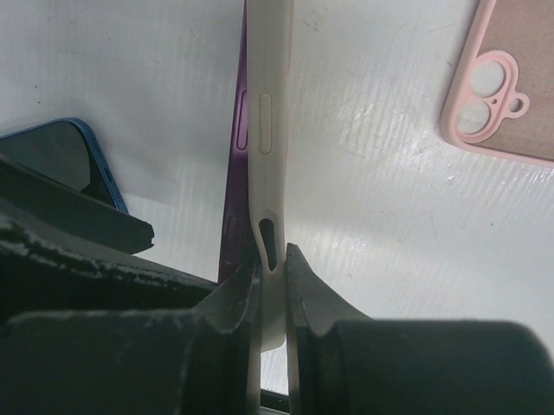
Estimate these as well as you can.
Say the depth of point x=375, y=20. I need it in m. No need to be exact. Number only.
0.15
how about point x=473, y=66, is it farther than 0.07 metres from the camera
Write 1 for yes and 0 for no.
1
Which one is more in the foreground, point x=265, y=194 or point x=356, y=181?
point x=265, y=194
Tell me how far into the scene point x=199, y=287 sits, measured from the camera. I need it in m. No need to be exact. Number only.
0.09
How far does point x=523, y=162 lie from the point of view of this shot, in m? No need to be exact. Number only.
0.17
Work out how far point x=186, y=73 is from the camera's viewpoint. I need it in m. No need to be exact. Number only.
0.17
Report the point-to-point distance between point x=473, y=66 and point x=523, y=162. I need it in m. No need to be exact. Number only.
0.06
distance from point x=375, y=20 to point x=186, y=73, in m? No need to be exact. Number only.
0.09
